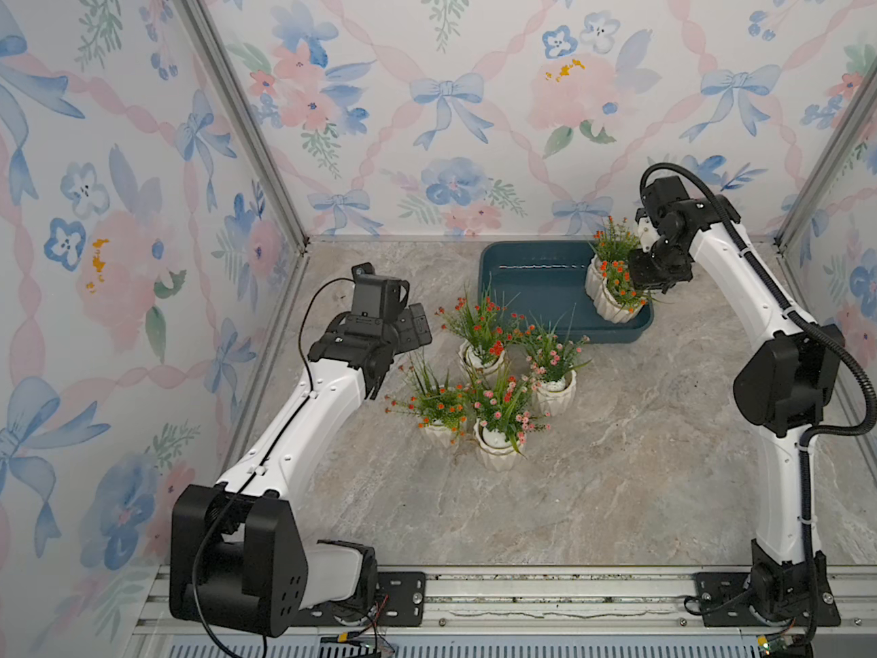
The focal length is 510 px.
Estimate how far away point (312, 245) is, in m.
1.25
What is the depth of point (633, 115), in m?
1.02
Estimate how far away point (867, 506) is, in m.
0.85
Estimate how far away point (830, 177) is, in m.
1.09
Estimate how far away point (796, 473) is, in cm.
62.2
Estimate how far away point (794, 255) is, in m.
1.25
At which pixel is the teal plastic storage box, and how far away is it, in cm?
(542, 283), 115.3 cm
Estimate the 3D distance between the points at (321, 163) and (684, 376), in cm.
88.7
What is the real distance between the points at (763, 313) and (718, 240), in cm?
11.5
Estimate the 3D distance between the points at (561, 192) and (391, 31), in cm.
48.6
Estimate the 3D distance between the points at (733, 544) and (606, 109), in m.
0.81
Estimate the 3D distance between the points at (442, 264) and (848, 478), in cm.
89.4
